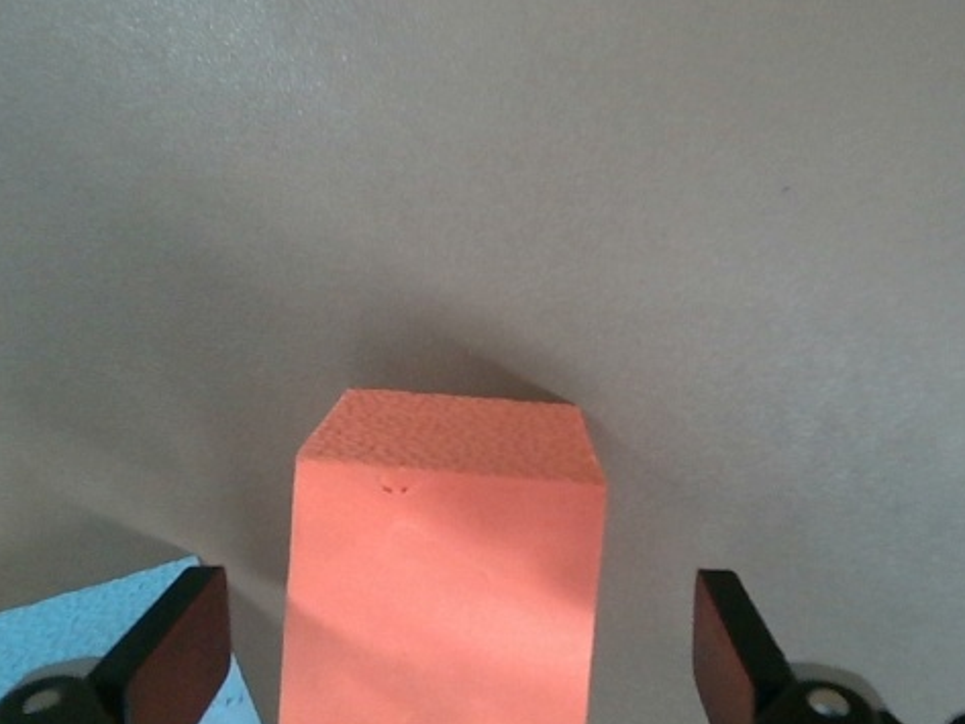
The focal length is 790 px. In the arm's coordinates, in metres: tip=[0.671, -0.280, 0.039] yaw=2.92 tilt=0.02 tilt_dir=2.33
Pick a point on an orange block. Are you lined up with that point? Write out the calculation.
Orange block: at (441, 604)
Spot straight below the gripper: (460, 613)
Error right in the picture ≈ -0.002 m
Error up in the picture ≈ 0.010 m
Picture right, in the arm's axes = (cos(yaw), sin(yaw)) = (cos(2.92), sin(2.92)) = (-0.976, 0.220)
Picture up, in the arm's axes = (-sin(yaw), cos(yaw)) = (-0.220, -0.976)
Move = error right * picture right + error up * picture up = -0.002 * (-0.976, 0.220) + 0.010 * (-0.220, -0.976) = (0.000, -0.010) m
New position = tip + move = (0.671, -0.280) + (0.000, -0.010) = (0.671, -0.290) m
Distance to move = sqrt(0.000^2 + (-0.010)^2) = 0.010 m
Lined up (within 0.02 m)? 0.010 < 0.02, so yes
